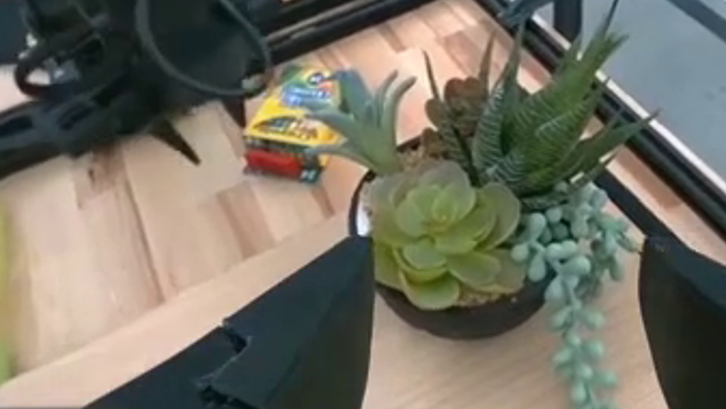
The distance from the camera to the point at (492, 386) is 0.33m.
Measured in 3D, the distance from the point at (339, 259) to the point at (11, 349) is 0.55m.
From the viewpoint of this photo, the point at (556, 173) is 0.29m away.
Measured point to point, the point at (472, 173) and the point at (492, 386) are 0.10m apart.
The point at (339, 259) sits 0.10m from the camera.
